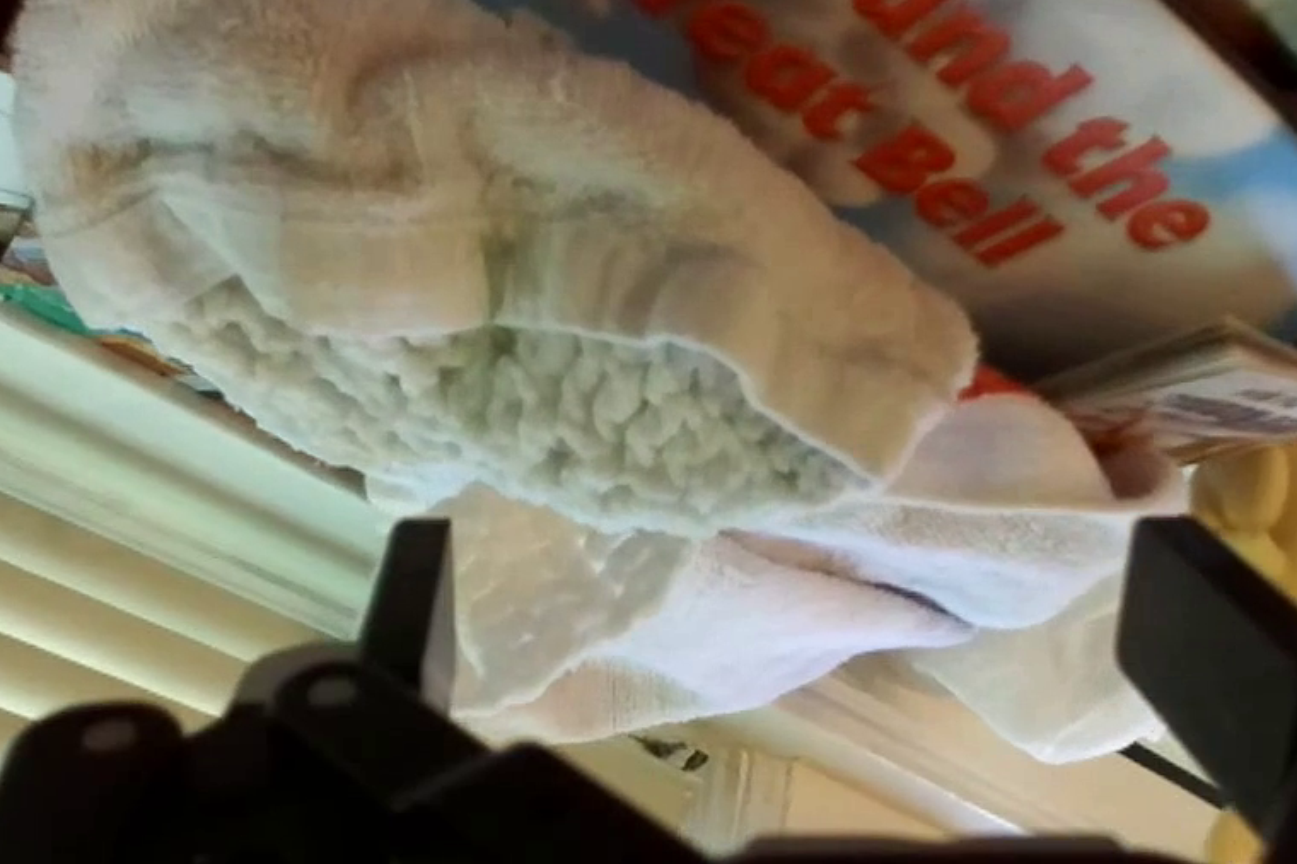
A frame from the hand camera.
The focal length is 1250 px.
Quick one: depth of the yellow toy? Approx. 0.340 meters
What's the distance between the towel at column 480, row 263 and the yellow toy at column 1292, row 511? Approx. 0.263 meters
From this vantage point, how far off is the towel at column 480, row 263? Approx. 0.193 meters
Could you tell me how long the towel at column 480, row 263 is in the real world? Approx. 0.153 meters
